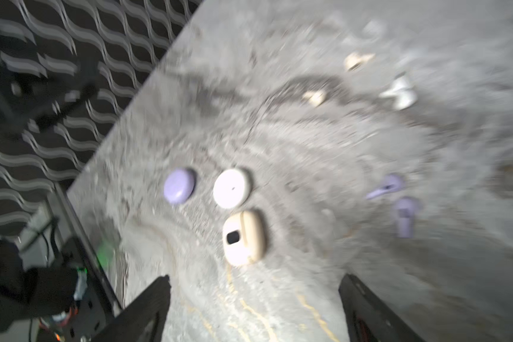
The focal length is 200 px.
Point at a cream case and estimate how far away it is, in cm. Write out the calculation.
Position in the image: (244, 237)
Opposite edges: (224, 241), (265, 235)
Size in the image = sqrt((265 - 224)**2 + (241 - 235)**2) = 41 px
True size ~ 4.6 cm
Depth = focal length * true size / size in the image = 200 * 4.6 / 41 = 22.4 cm
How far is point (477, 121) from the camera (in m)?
0.184
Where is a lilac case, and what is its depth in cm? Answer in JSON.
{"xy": [179, 185], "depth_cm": 28.6}
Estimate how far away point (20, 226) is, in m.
0.466
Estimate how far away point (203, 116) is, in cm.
35.5
